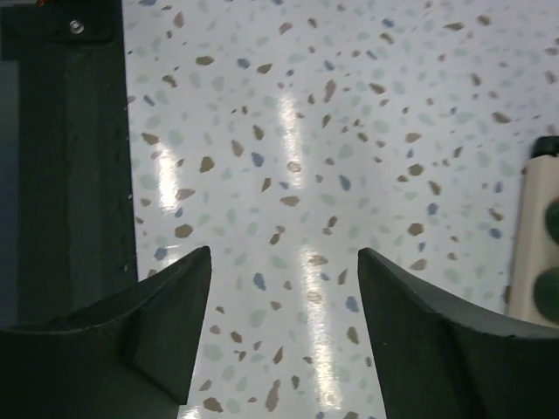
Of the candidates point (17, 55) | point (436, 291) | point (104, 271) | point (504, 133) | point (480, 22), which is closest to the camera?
point (436, 291)

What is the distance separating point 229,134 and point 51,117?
0.627 feet

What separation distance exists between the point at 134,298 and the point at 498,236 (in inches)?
16.73

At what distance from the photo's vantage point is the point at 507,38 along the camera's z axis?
1.488 feet

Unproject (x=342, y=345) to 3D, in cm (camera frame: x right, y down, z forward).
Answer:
(6.0, 13.8, 36.2)

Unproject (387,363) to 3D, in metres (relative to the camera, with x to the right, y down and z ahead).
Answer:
(0.031, 0.046, 0.106)

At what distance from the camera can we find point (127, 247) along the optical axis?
0.355 meters

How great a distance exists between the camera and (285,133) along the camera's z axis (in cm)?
39.7

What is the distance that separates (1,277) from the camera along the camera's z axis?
1.094 feet

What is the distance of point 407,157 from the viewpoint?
1.338 feet

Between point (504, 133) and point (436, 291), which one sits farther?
point (504, 133)

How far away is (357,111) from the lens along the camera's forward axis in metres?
0.412

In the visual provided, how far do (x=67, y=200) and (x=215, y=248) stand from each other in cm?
16.0

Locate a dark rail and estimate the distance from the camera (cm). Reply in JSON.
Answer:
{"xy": [61, 175], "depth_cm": 35.6}

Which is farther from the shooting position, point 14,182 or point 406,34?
point 406,34

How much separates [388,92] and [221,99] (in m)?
0.203

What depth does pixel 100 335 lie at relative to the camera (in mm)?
64

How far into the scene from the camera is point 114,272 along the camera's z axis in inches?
13.65
